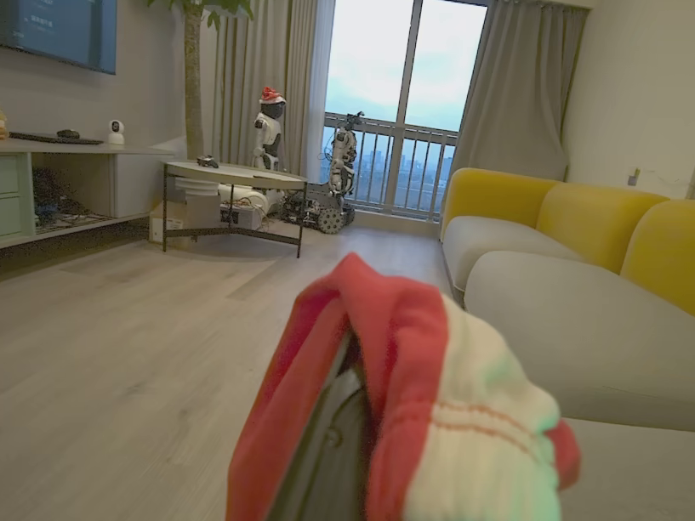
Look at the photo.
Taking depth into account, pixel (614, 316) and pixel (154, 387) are 118 cm apart.
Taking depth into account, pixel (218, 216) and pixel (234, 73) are 163 cm apart.
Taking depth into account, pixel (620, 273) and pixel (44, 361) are 199 cm apart.
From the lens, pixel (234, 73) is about 360 cm away.
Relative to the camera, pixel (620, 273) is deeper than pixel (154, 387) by 48 cm.
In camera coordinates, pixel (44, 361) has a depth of 123 cm.
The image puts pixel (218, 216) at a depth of 264 cm.
